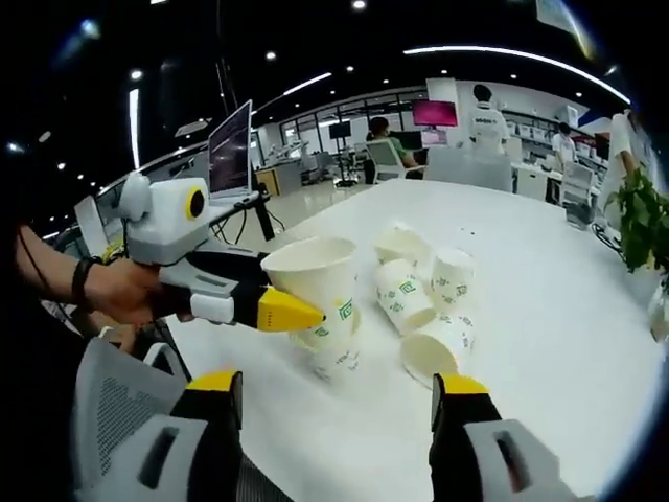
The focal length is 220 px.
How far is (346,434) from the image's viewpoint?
0.174m

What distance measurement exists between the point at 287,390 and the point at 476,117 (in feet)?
8.342

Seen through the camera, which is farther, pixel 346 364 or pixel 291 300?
pixel 346 364

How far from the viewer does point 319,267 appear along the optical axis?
0.489ft

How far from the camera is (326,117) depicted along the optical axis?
15.560 feet

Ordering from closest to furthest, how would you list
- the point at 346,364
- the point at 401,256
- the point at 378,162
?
1. the point at 346,364
2. the point at 401,256
3. the point at 378,162

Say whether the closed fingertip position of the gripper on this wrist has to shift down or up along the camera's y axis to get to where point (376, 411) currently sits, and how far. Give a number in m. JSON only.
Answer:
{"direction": "down", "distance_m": 0.094}

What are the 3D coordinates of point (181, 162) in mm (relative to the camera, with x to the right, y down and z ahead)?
(-3851, -2637, 3960)

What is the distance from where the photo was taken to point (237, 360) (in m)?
0.275

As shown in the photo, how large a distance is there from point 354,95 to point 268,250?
18.532 ft

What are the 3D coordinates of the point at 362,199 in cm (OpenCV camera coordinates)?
(10.4, -27.9, 84.6)

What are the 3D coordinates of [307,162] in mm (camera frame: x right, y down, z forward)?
(-677, -2517, 4743)

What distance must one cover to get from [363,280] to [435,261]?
0.486ft

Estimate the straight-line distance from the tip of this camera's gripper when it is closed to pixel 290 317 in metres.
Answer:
0.053

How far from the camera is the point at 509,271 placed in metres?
0.331

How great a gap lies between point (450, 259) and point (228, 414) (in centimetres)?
27.7

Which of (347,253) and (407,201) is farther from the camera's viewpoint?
(407,201)

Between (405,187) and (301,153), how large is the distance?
4.570 metres

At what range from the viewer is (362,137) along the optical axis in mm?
4649

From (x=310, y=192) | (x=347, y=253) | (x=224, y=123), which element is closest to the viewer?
(x=347, y=253)

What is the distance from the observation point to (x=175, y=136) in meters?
3.197

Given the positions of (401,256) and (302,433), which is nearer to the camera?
(302,433)

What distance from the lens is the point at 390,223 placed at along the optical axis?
1.954 ft

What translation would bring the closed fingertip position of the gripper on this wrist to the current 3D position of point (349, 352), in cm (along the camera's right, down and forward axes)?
(0.2, 2.7, 7.5)

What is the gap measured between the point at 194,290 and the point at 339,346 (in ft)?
0.421

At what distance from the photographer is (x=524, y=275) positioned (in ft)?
1.014

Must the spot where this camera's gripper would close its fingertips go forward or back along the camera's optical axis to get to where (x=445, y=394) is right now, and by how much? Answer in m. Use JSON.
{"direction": "back", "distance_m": 0.053}
